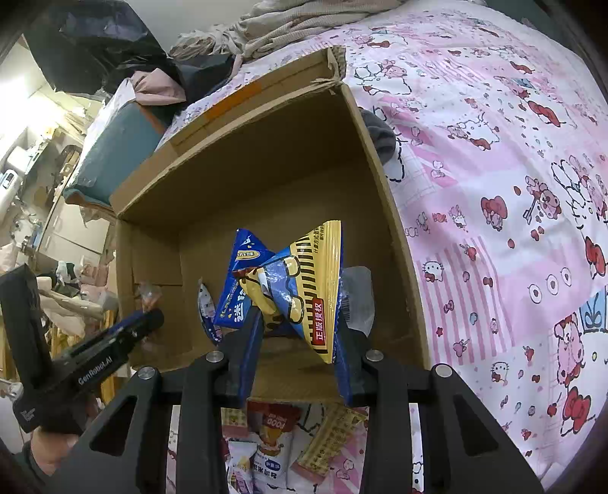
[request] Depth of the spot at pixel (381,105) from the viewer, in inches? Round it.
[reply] 10 inches
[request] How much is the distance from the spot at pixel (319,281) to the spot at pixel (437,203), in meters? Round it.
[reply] 0.16 meters
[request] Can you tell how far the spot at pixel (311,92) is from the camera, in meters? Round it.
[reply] 0.13 meters
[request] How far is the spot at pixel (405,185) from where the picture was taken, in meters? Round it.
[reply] 0.21 meters
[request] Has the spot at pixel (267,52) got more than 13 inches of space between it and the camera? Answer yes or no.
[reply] yes
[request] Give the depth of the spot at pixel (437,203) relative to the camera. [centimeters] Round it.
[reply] 18 centimeters
